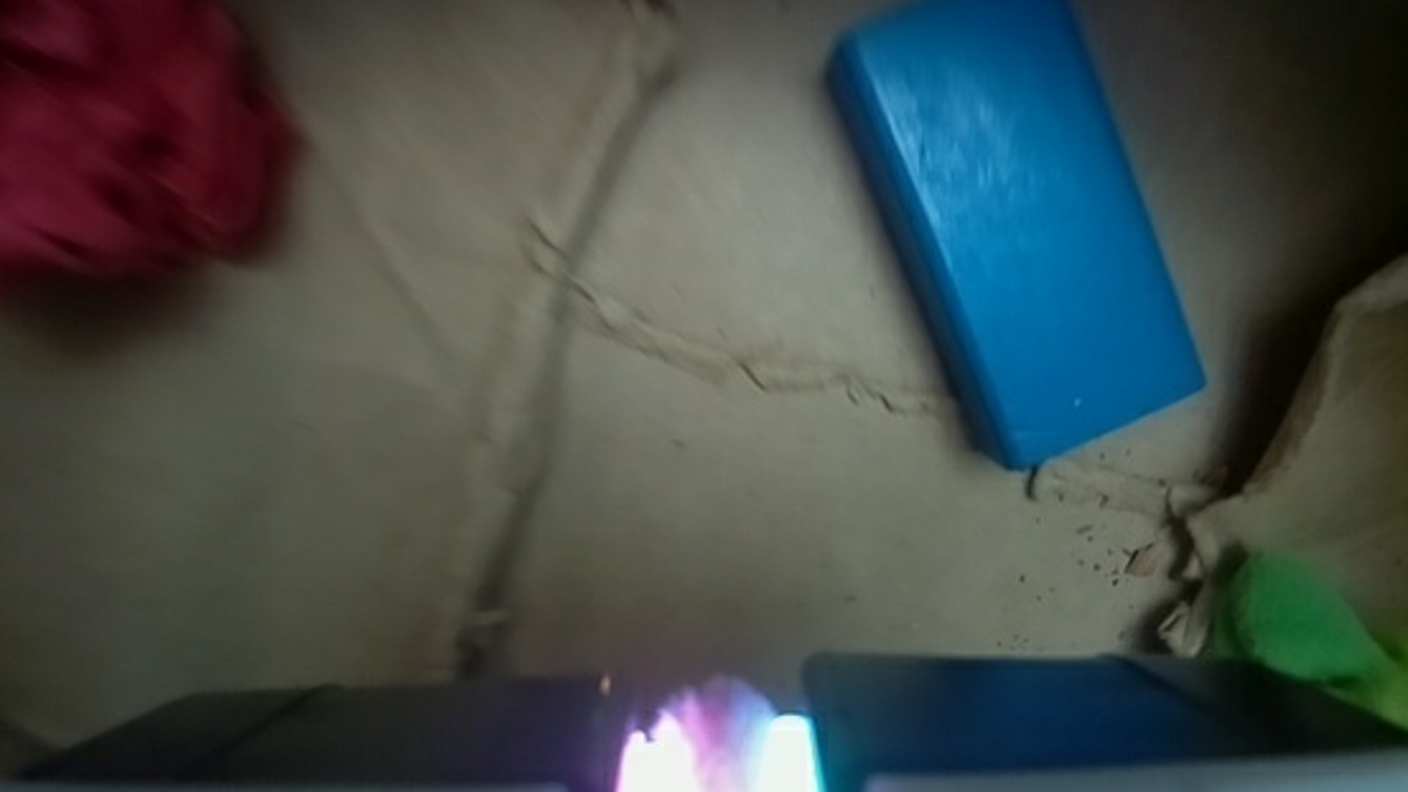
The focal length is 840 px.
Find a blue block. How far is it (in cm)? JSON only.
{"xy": [971, 100], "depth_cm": 9.6}
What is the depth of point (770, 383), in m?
0.12
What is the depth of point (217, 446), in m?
0.12
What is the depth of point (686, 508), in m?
0.12
